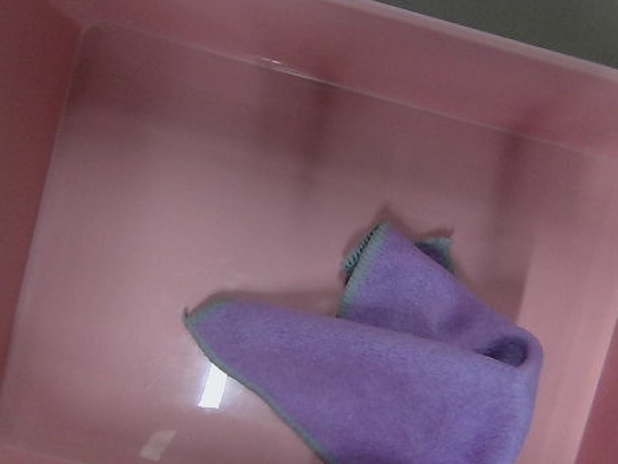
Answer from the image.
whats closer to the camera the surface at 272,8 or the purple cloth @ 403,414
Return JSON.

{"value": "surface at 272,8"}

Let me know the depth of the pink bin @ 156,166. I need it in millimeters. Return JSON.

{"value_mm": 310}

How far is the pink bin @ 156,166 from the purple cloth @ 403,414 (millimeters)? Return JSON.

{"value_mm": 170}

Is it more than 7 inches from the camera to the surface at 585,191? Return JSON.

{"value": true}

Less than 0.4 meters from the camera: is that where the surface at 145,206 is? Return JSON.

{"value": true}

